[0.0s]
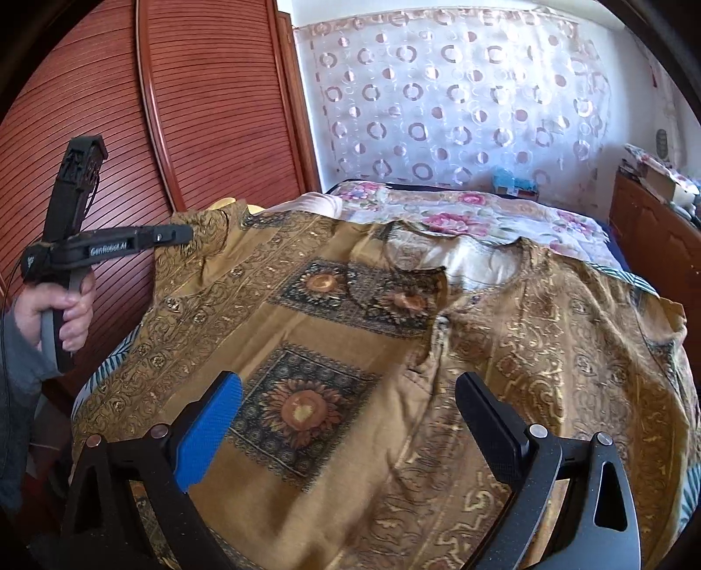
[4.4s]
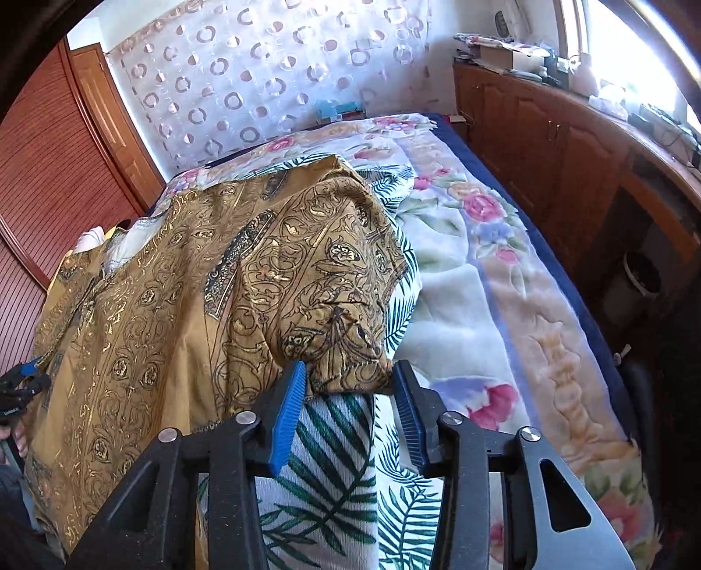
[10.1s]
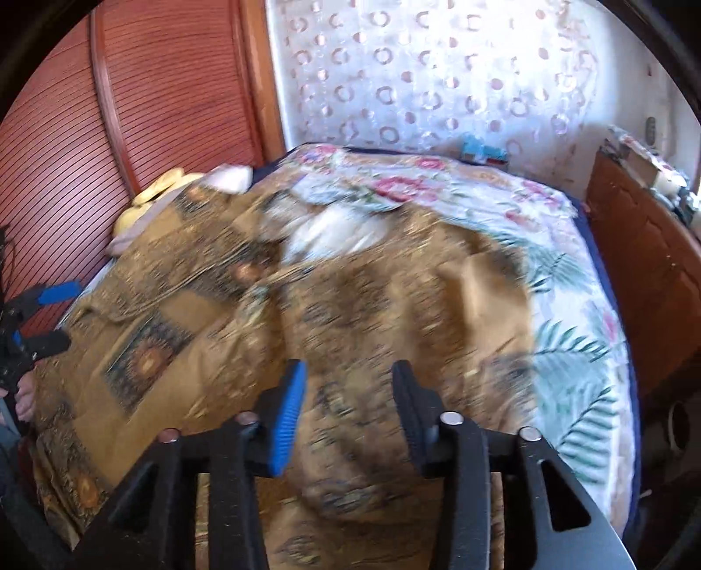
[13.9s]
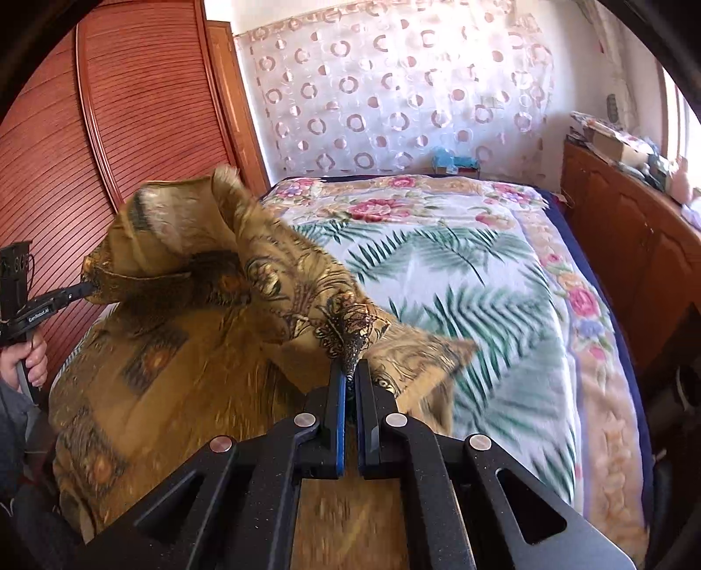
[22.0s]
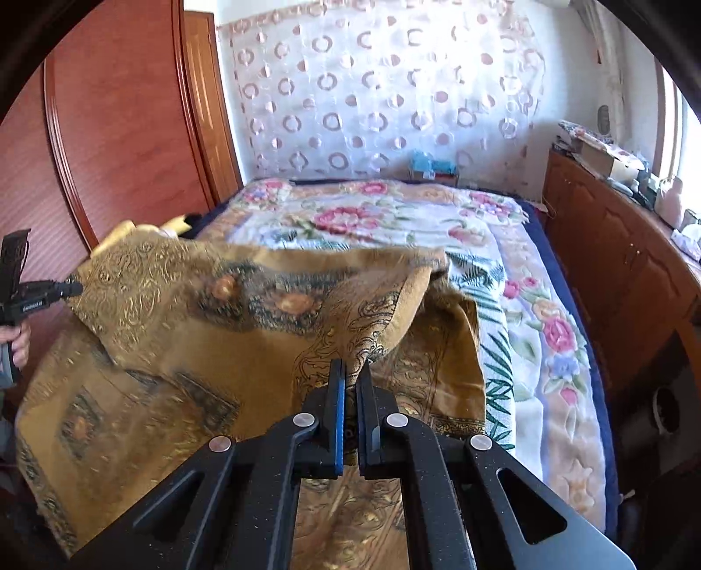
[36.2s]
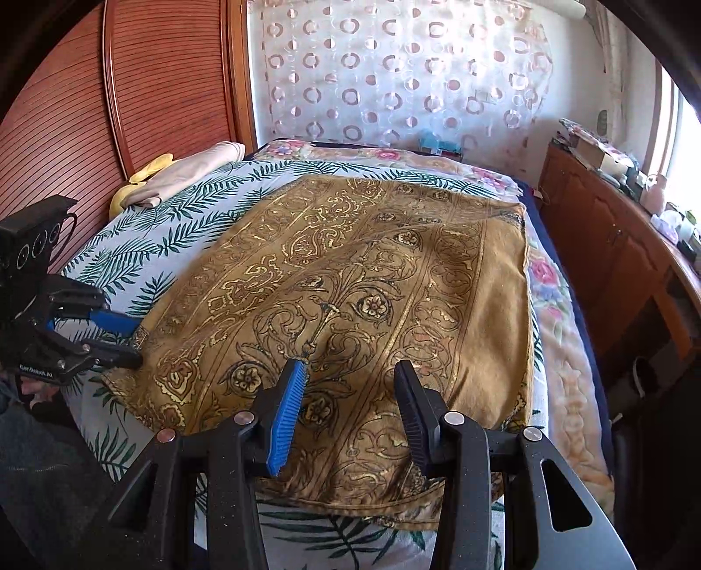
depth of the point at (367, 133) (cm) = 179.3
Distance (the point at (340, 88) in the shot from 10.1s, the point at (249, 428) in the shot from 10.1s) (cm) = 212.8
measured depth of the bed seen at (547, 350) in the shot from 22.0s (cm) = 54.3
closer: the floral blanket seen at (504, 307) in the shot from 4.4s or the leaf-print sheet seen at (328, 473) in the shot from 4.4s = leaf-print sheet
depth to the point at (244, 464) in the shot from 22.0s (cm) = 6.2
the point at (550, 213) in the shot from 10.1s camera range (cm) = 77.6
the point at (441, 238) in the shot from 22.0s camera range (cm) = 85.3
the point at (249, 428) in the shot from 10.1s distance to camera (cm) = 7.5
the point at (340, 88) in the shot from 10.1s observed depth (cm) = 152.4
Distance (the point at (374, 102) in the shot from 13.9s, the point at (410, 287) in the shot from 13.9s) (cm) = 189.2
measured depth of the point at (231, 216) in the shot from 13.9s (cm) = 15.3
